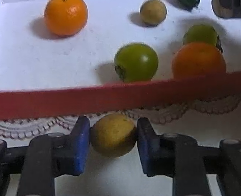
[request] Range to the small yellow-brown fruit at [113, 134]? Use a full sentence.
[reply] The camera is separated from the small yellow-brown fruit at [113, 134] by 13.8 cm.
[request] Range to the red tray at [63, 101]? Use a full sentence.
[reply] The camera is separated from the red tray at [63, 101] by 19.0 cm.
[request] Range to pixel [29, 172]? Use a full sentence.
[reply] The camera is separated from pixel [29, 172] by 7.7 cm.
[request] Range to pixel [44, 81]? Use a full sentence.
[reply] The camera is separated from pixel [44, 81] by 22.9 cm.
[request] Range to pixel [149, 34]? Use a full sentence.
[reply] The camera is separated from pixel [149, 34] by 28.4 cm.
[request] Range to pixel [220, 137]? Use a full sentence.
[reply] The camera is separated from pixel [220, 137] by 20.5 cm.
